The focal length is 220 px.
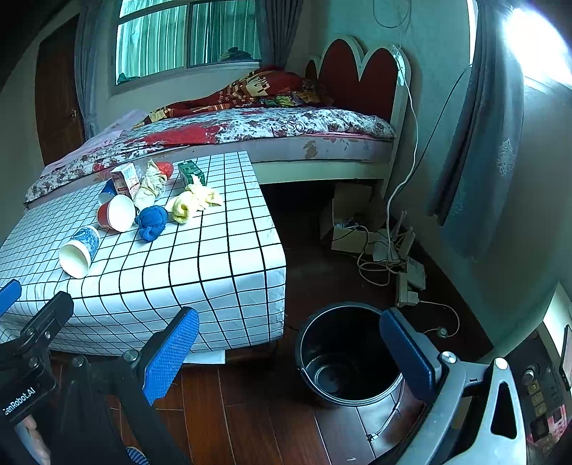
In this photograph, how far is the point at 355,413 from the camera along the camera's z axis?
46.2 cm

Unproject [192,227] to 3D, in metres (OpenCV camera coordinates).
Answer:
(-0.164, -0.032, 0.353)

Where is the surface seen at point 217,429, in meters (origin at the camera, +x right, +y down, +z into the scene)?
(-0.188, 0.490, 0.415)

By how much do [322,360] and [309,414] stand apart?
0.553ft

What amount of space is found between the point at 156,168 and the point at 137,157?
385mm

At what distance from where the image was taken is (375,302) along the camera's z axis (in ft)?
2.50

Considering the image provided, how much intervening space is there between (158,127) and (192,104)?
68.1 centimetres

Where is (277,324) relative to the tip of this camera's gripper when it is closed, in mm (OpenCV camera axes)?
(-22, 117, 283)

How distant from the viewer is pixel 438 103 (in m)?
0.60

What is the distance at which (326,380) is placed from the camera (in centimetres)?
52.6

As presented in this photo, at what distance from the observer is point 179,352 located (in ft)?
0.29

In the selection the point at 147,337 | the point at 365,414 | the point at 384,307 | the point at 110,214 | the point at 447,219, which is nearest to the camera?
the point at 110,214

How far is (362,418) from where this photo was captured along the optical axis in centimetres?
44.8

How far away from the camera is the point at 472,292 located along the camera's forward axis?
2.015 feet

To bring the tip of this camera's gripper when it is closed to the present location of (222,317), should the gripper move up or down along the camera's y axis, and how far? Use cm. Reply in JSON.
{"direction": "down", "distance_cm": 8.6}

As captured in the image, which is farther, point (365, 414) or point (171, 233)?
point (365, 414)

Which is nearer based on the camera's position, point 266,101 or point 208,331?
point 208,331

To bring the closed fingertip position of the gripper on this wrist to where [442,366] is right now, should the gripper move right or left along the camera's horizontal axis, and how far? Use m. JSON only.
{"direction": "right", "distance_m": 0.059}

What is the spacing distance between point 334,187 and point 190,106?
4.205 feet

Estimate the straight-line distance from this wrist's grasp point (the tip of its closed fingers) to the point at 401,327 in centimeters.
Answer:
6.7

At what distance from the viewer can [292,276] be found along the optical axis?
85.2 cm

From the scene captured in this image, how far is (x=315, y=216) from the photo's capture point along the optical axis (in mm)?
1179

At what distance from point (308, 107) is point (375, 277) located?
1127mm

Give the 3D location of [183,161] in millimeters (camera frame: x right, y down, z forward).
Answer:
(-376, -306, 683)

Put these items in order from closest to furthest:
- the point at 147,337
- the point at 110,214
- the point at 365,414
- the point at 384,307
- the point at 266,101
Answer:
1. the point at 110,214
2. the point at 147,337
3. the point at 365,414
4. the point at 384,307
5. the point at 266,101

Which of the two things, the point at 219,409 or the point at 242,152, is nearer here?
the point at 219,409

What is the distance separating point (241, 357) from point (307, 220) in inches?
31.02
